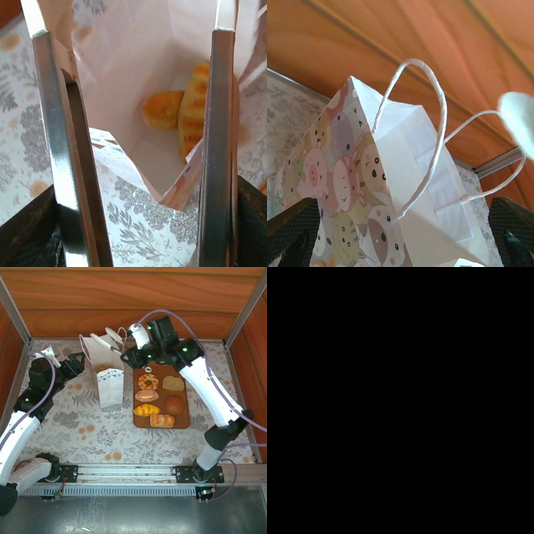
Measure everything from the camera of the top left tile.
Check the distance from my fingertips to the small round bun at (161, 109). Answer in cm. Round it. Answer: Distance is 31 cm.
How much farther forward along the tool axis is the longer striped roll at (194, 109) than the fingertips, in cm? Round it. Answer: 27 cm forward.
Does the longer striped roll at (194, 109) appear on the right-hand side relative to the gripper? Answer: yes
